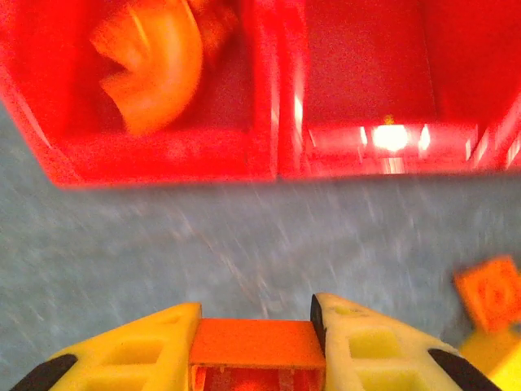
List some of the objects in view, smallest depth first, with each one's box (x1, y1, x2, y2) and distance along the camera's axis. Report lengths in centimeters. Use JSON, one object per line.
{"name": "red plastic bin", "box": [0, 0, 521, 187], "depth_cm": 13.3}
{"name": "yellow plastic block", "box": [460, 330, 521, 391], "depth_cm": 16.5}
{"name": "orange curved pipe", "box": [91, 0, 204, 135], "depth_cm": 17.6}

